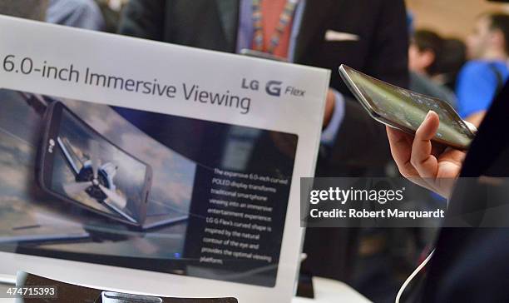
**Question:** What would the held smartphone at x=406, y=109 measure tip to tip?
**Answer:** My estimate is 0.5 ft.

**Question:** Guess how far the held smartphone at x=406, y=109 is from the lens.
**Answer:** Estimated at 3.9 ft.

